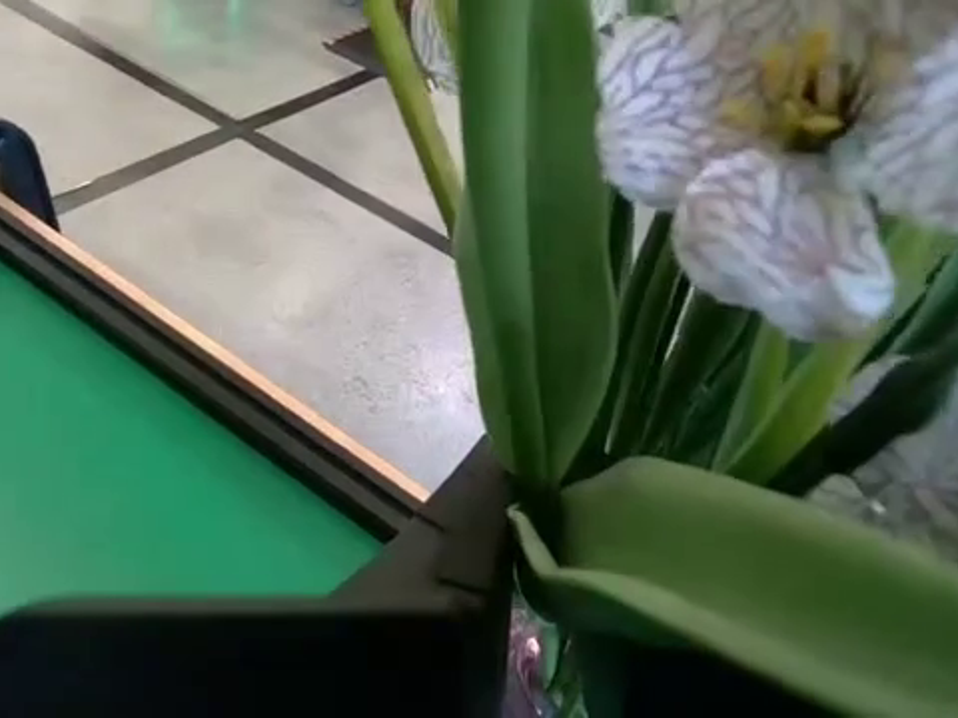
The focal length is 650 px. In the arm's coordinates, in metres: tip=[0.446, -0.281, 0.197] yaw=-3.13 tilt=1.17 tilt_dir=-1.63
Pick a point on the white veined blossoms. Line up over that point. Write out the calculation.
White veined blossoms: pixel (783, 160)
Where the gripper would land: (525, 466)
Gap right in the image ≈ 0.017 m
Gap up in the image ≈ 0.005 m
Image right, in the arm's axes = (cos(yaw), sin(yaw)) = (cos(-3.13), sin(-3.13)) = (-1.000, -0.012)
Image up, in the arm's axes = (-sin(yaw), cos(yaw)) = (0.012, -1.000)
Move = gap right × image right + gap up × image up = 0.017 × (-1.000, -0.012) + 0.005 × (0.012, -1.000) = (-0.017, -0.005) m
Target = tip + move = (0.446, -0.281) + (-0.017, -0.005) = (0.429, -0.286) m
Distance to move = √((-0.017)² + (-0.005)²) = 0.018 m
Already lined up (within 0.02 m)? 0.018 < 0.02, so yes
